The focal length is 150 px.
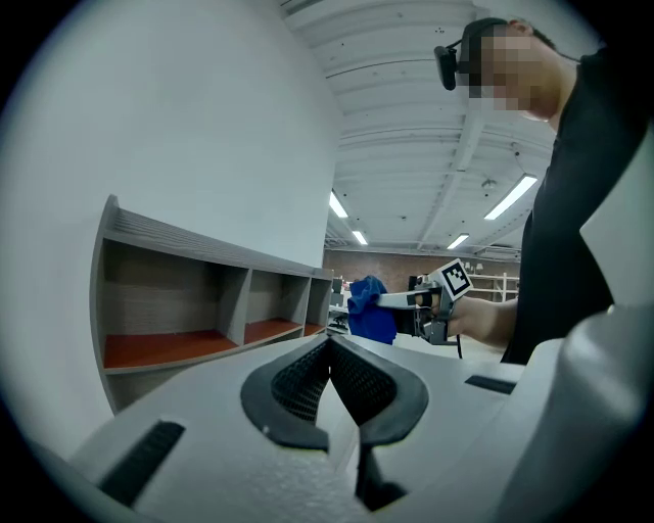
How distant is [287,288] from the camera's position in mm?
682

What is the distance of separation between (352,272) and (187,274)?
15.745 feet

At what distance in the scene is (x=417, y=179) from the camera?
2159 millimetres

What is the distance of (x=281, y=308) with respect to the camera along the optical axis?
67.3 centimetres

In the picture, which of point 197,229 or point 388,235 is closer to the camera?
point 197,229

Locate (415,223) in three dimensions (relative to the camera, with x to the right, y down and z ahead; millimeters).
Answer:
(2275, -933, 3624)

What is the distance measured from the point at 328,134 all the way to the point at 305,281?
1.163 meters

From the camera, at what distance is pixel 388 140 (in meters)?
1.561

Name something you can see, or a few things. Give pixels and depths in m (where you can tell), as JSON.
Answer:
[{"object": "shelf", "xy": [184, 297]}, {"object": "cloth", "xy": [369, 313], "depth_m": 0.267}]

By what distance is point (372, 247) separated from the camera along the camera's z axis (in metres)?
4.826

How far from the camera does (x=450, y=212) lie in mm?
2847

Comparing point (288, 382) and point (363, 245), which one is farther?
point (363, 245)

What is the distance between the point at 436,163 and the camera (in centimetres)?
172.6

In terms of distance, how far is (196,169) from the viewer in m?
0.309

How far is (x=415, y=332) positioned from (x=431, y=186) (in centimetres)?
291.1

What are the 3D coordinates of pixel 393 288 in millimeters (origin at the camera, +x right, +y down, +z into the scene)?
(2135, 949, 4680)

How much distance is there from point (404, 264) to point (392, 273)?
49.3 cm
